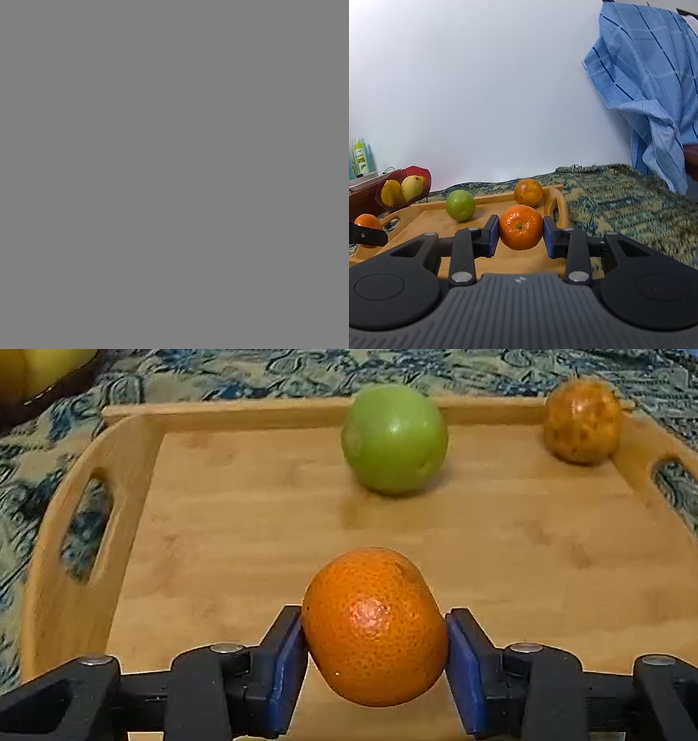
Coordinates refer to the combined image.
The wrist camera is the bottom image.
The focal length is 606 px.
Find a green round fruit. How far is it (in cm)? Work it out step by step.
Location: (396, 439)
Endpoints: (394, 384), (394, 497)
Size in the image = 497 − 384 = 113 px
True size ≈ 6.3 cm
Depth = focal length × true size / size in the image = 606 × 6.3 / 113 = 33.8 cm
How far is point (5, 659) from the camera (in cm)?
23.6
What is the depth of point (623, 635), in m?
0.27
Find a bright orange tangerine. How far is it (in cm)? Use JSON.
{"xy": [375, 625], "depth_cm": 13.1}
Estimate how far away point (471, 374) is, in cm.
53.0
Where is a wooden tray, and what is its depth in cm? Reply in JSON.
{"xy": [545, 549], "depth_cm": 31.6}
